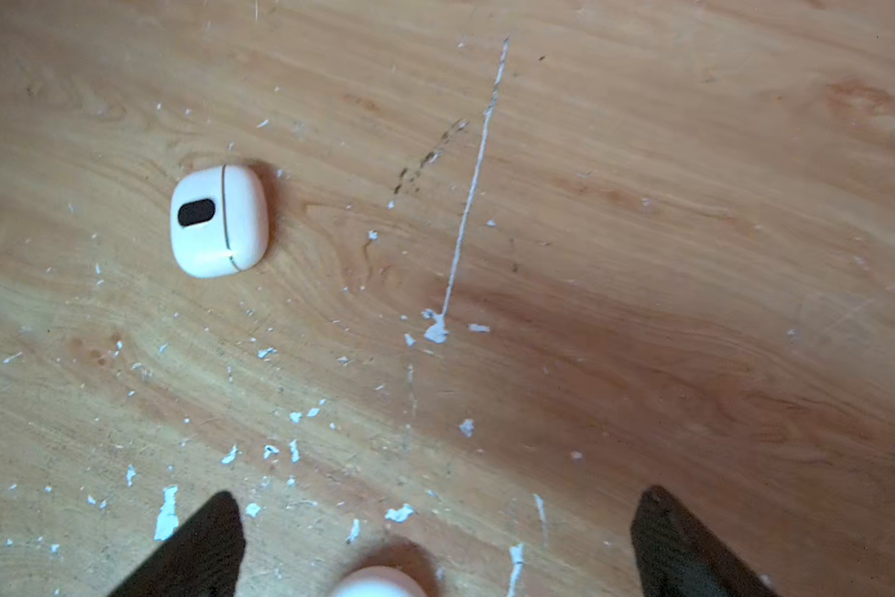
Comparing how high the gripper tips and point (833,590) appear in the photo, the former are higher.
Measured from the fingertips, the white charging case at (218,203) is 18.2 cm away.
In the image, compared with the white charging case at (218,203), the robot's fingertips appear lower.
